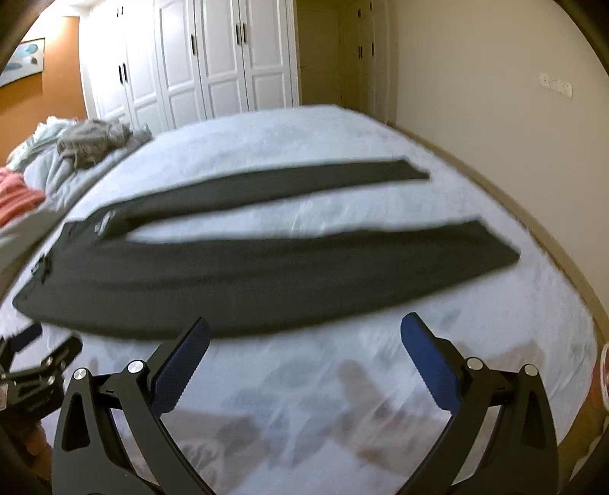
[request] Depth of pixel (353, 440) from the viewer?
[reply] approx. 5.1 inches
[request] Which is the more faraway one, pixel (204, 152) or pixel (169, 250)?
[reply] pixel (204, 152)
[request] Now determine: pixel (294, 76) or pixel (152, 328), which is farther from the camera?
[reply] pixel (294, 76)
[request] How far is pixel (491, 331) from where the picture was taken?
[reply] approx. 7.0 inches
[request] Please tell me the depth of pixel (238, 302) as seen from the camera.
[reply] approx. 9.2 inches
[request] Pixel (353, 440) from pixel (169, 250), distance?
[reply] approx. 12.6 inches
